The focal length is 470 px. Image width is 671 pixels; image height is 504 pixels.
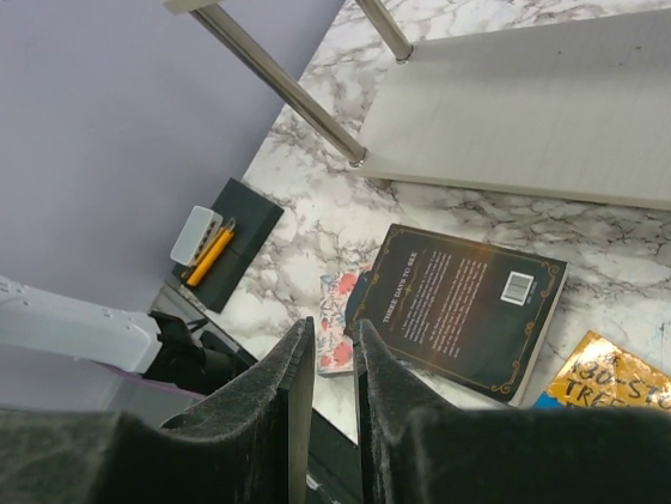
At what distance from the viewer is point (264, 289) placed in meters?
0.727

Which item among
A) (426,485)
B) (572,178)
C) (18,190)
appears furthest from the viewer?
(18,190)

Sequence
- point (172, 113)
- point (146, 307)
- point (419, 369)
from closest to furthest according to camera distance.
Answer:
point (419, 369)
point (172, 113)
point (146, 307)

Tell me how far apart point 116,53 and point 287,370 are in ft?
2.581

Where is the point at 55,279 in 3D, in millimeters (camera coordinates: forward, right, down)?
(774, -457, 45)

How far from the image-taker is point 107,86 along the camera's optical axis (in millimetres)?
740

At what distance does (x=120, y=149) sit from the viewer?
780 mm

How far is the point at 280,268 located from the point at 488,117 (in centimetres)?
37.1

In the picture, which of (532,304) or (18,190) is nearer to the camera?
(532,304)

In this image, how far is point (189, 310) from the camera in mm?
821

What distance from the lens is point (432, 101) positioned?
0.572 metres

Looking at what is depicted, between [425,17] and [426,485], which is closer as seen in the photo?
[426,485]

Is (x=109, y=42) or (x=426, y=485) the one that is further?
(x=109, y=42)

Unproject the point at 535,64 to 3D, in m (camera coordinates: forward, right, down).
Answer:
(0.500, 0.215, -0.202)

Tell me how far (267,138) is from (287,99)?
38.3 cm

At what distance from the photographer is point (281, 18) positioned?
0.891 meters

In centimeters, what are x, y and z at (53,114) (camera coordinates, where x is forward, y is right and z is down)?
(70.5, -41.6, -20.3)

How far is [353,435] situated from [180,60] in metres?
0.657

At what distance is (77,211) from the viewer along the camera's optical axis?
76.4 centimetres

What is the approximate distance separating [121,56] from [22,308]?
1.471ft

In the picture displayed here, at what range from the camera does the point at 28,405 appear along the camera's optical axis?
809mm

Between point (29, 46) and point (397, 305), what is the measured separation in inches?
24.36

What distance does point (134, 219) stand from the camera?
82.8 centimetres
